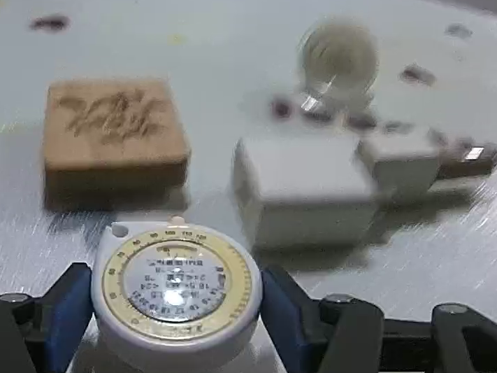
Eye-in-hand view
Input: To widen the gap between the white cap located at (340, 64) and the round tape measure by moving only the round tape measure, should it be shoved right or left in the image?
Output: left
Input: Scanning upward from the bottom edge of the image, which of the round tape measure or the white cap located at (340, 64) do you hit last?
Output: the white cap
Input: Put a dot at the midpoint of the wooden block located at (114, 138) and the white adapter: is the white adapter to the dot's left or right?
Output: right
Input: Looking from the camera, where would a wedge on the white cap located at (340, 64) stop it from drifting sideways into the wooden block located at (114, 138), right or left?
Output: left
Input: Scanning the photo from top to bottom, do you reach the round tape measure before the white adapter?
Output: no
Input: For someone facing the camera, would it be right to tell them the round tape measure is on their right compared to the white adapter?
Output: yes
